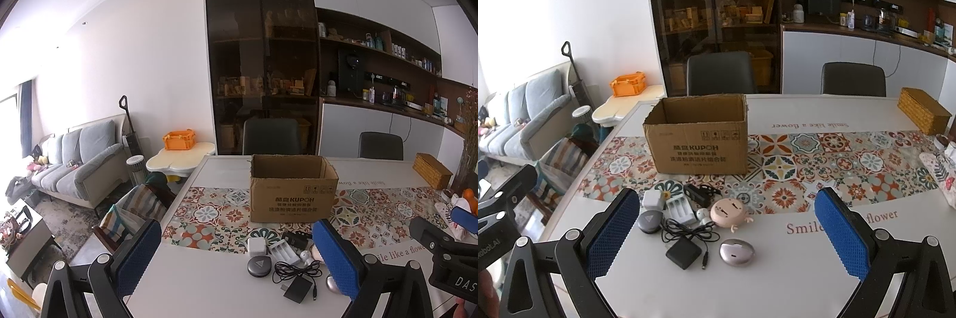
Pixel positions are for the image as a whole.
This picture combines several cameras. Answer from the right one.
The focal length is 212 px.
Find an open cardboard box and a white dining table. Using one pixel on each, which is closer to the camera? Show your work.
Open cardboard box: at (698, 140), depth ≈ 45.5 cm
White dining table: at (793, 277), depth ≈ 28.9 cm
Compare the depths: 28.9 < 45.5
Answer: white dining table
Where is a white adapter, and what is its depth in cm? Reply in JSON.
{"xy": [653, 199], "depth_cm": 43.0}
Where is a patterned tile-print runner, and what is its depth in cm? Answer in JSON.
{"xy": [810, 164], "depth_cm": 52.5}
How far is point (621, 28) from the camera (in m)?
1.607
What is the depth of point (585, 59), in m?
1.768
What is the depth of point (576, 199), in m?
0.457
